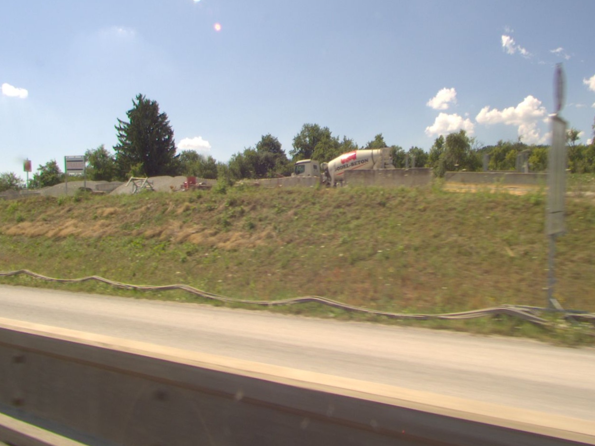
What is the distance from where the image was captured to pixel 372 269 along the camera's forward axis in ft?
42.1

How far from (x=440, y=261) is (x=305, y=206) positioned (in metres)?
7.17

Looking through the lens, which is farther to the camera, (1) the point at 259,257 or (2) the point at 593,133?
(2) the point at 593,133

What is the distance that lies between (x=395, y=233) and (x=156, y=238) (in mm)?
9948

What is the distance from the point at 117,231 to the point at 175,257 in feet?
19.4

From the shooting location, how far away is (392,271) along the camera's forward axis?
12414mm

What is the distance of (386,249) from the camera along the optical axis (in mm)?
13783

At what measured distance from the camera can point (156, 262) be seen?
1683 cm

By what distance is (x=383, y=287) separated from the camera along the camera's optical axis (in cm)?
1182

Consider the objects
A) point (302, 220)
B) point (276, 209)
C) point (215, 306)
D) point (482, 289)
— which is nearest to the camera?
point (215, 306)

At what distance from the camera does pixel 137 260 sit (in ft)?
56.4

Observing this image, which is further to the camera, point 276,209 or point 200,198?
point 200,198

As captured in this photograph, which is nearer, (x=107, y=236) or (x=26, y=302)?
(x=26, y=302)

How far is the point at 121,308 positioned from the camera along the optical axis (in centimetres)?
938

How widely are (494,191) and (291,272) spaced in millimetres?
7933

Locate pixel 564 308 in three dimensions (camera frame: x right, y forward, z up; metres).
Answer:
(5.51, 9.43, -1.70)

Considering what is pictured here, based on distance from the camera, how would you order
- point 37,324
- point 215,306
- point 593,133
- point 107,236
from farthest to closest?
point 593,133 → point 107,236 → point 215,306 → point 37,324

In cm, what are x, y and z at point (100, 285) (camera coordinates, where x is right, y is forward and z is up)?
(-559, 1335, -172)

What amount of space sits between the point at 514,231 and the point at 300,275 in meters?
6.34

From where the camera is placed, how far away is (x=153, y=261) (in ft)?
56.3

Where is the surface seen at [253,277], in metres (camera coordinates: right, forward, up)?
(-1.32, 14.09, -1.59)

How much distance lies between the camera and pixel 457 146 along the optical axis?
6428 centimetres

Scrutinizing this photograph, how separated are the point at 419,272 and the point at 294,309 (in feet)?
15.0
